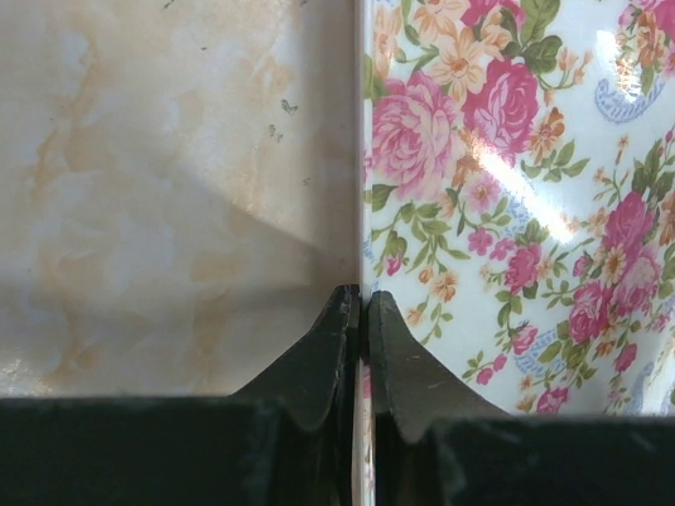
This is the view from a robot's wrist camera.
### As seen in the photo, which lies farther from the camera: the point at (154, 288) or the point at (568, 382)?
the point at (568, 382)

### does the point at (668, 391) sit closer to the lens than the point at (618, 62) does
no

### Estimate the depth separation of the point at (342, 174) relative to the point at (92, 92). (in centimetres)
approximately 3.4 centimeters

